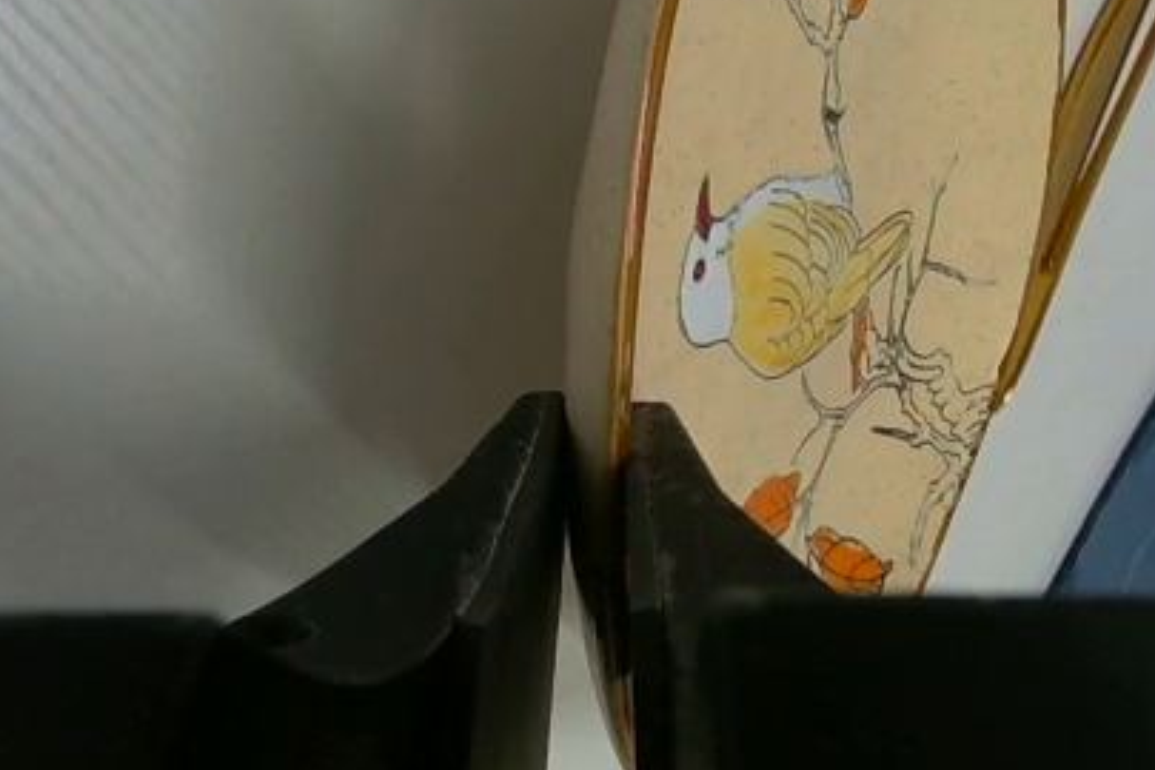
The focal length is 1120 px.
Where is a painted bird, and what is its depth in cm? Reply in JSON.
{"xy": [782, 266], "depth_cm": 19.2}
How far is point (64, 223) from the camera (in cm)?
14.0
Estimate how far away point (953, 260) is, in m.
0.257
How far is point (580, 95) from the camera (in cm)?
19.3
